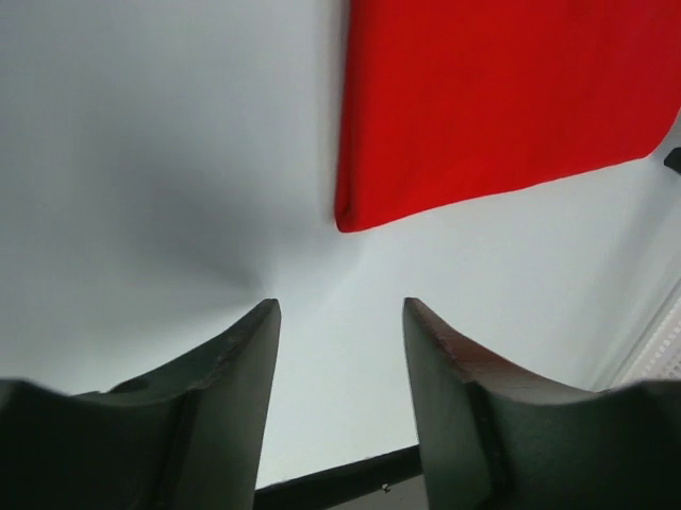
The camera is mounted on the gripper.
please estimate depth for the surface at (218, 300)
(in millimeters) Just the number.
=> 148
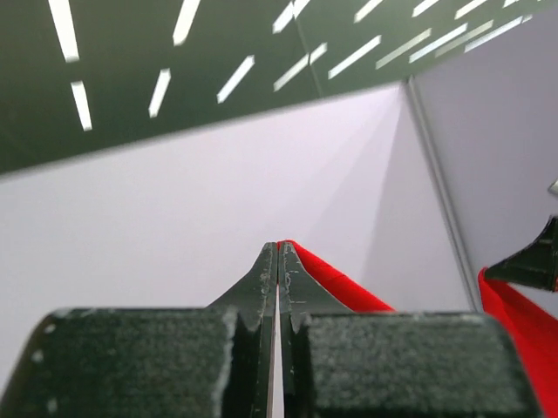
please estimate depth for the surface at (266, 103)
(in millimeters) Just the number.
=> 1892
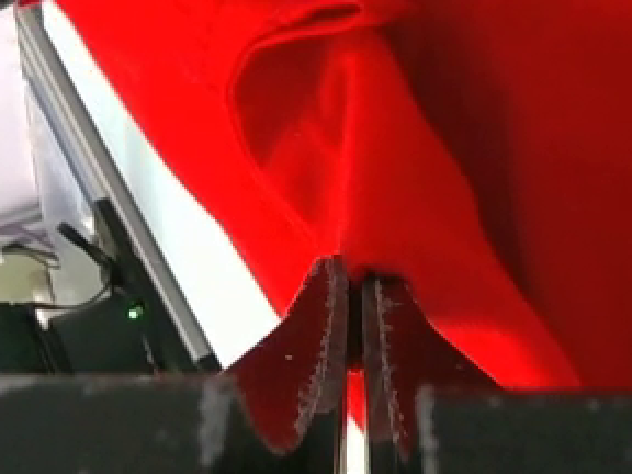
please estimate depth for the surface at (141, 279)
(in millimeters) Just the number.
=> 598
